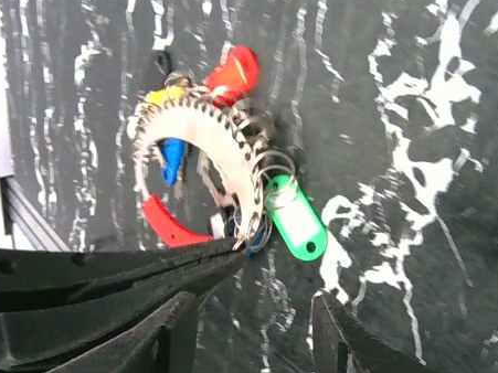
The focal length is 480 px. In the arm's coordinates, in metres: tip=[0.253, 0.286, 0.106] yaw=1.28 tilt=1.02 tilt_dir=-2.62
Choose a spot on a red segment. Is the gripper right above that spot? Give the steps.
Red segment: at (235, 75)
Spot straight below the gripper: (416, 252)
Error right in the picture ≈ -0.114 m
Error up in the picture ≈ 0.081 m
Picture right, in the arm's axes = (cos(yaw), sin(yaw)) = (cos(1.28), sin(1.28)) = (0.287, 0.958)
Picture up, in the arm's axes = (-sin(yaw), cos(yaw)) = (-0.958, 0.287)
Move = error right × picture right + error up × picture up = -0.114 × (0.287, 0.958) + 0.081 × (-0.958, 0.287) = (-0.110, -0.086) m
New position = tip + move = (0.253, 0.286) + (-0.110, -0.086) = (0.143, 0.200) m
Distance to move = √((-0.110)² + (-0.086)²) = 0.140 m
Lined up (within 0.02 m)? 0.140 ≥ 0.02, so no
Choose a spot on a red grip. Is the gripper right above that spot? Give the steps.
Red grip: at (170, 231)
Spot straight below the gripper: (416, 252)
Error right in the picture ≈ -0.171 m
Error up in the picture ≈ -0.015 m (measured parallel to the ground, though from here the point appears above the landing spot)
Picture right, in the arm's axes = (cos(yaw), sin(yaw)) = (cos(1.28), sin(1.28)) = (0.287, 0.958)
Picture up, in the arm's axes = (-sin(yaw), cos(yaw)) = (-0.958, 0.287)
Move = error right × picture right + error up × picture up = -0.171 × (0.287, 0.958) + (-0.015) × (-0.958, 0.287) = (-0.035, -0.168) m
New position = tip + move = (0.253, 0.286) + (-0.035, -0.168) = (0.218, 0.118) m
Distance to move = √((-0.035)² + (-0.168)²) = 0.172 m
Lined up (within 0.02 m)? 0.172 ≥ 0.02, so no
